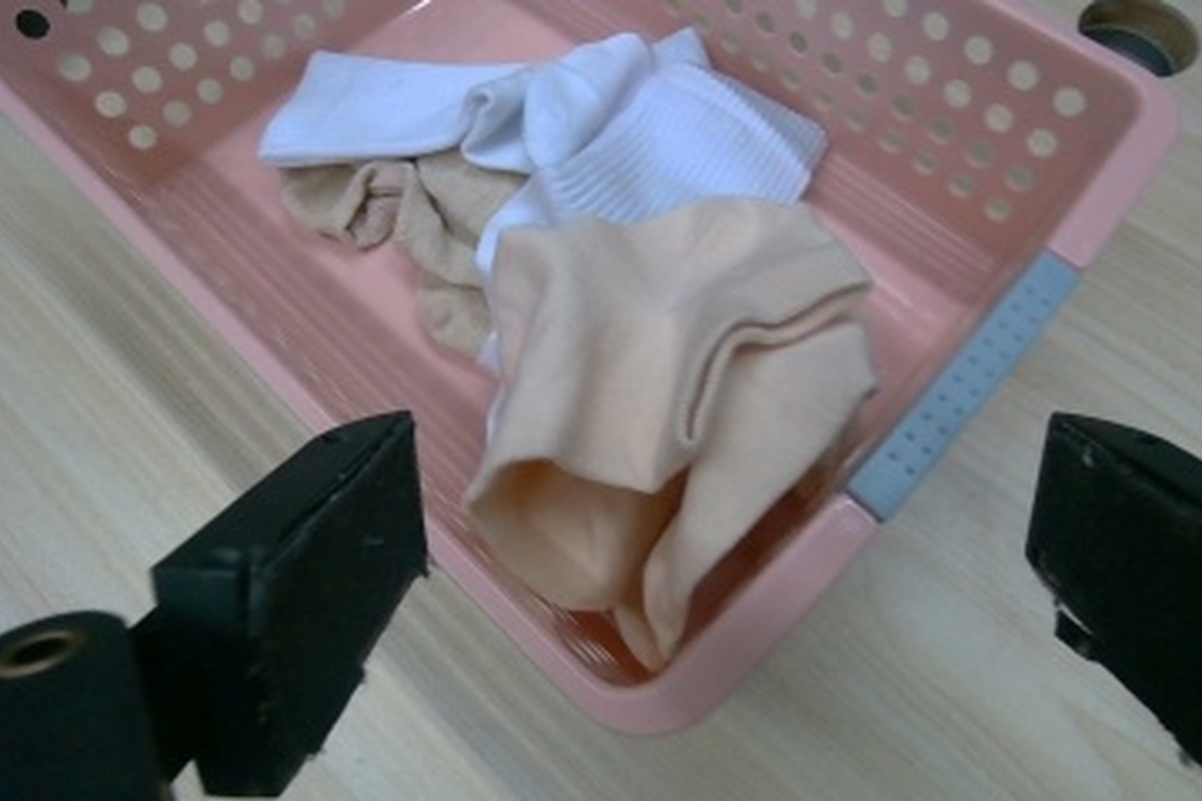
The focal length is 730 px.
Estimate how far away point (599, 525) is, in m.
0.180
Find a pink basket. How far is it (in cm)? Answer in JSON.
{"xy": [999, 128], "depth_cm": 22.4}
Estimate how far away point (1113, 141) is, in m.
0.192
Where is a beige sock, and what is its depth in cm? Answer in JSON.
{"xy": [646, 308], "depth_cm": 18.3}
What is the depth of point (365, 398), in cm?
24.5
